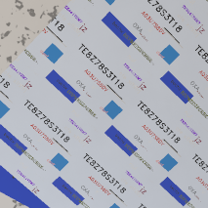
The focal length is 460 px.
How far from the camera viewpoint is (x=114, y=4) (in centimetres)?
32.5

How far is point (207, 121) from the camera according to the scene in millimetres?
338

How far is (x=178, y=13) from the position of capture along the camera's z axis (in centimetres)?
32.1

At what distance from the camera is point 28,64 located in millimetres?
344

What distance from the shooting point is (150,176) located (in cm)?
35.5
